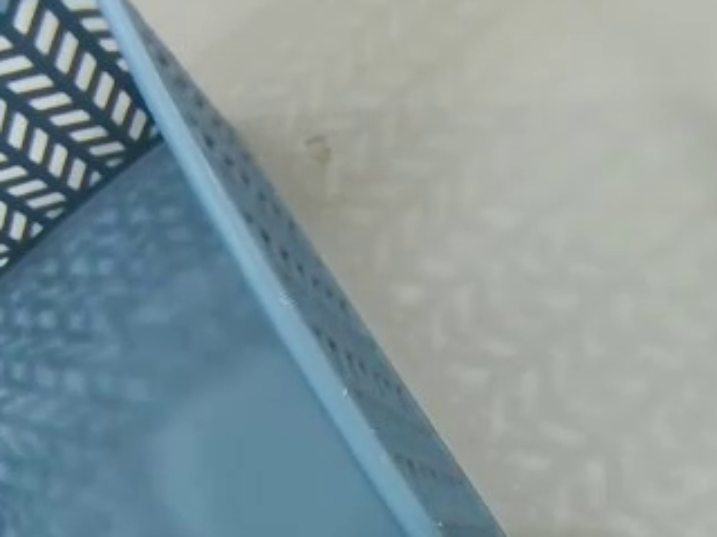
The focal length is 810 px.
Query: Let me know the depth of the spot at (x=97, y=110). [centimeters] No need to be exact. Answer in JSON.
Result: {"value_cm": 29}
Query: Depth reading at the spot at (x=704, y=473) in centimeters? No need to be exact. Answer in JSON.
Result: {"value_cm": 22}
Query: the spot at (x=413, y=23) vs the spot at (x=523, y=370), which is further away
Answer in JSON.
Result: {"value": "spot at (x=413, y=23)"}
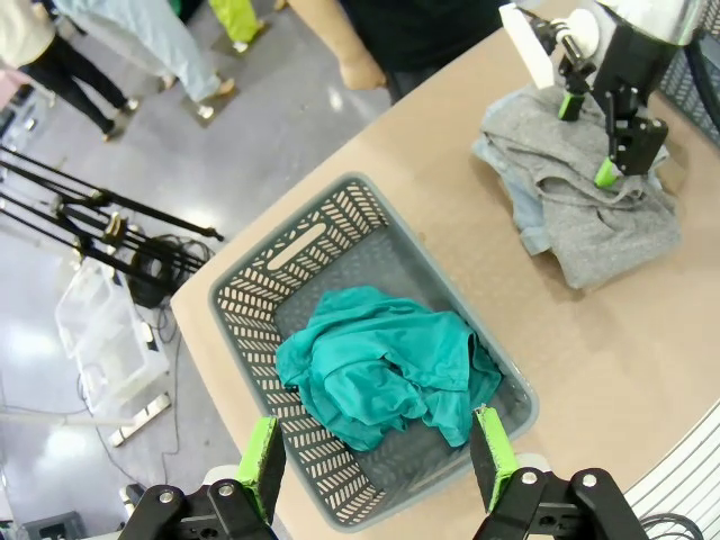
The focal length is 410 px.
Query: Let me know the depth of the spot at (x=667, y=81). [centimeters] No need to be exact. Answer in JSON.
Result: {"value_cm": 40}
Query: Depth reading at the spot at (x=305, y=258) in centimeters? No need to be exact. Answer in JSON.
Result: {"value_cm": 49}
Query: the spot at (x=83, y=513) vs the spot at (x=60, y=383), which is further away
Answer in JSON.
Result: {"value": "spot at (x=60, y=383)"}
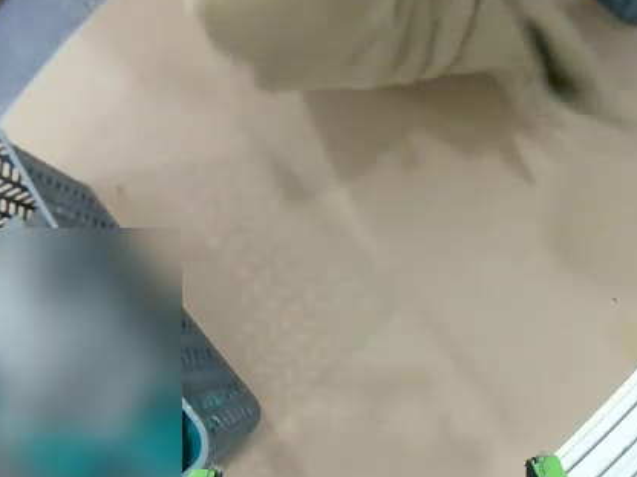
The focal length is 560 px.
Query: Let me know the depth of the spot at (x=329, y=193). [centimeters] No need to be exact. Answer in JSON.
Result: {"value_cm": 43}
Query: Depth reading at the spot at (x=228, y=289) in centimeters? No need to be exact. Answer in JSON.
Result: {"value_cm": 44}
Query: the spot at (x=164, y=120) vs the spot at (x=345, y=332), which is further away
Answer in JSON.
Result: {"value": "spot at (x=164, y=120)"}
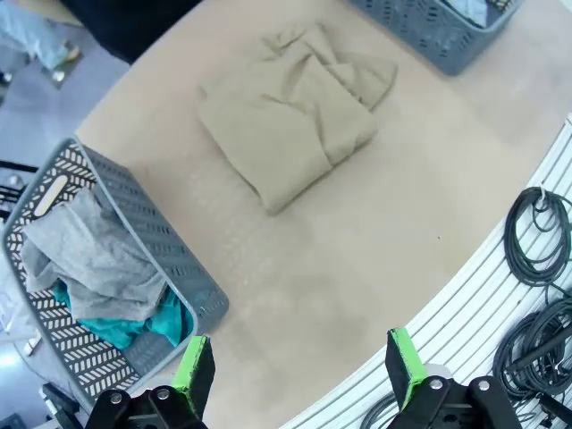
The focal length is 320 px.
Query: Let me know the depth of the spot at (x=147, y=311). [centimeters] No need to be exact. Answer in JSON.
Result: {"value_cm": 37}
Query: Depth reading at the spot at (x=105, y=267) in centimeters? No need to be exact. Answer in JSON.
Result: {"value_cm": 35}
